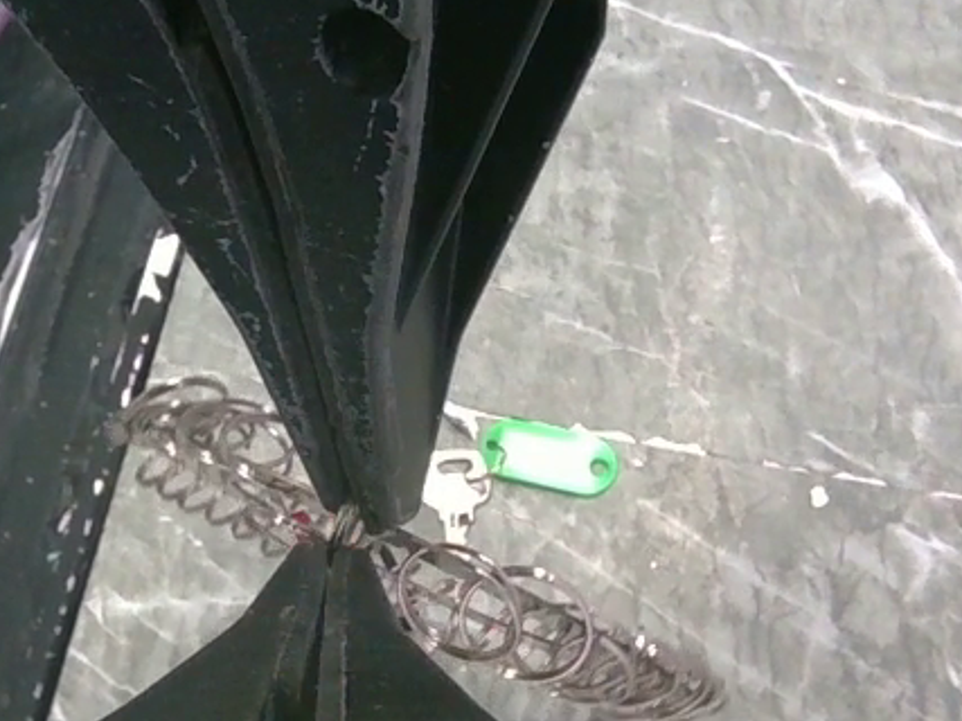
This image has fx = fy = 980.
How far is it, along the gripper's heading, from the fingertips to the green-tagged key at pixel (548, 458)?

~14.4 centimeters

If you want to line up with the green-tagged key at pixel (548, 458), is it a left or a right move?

right

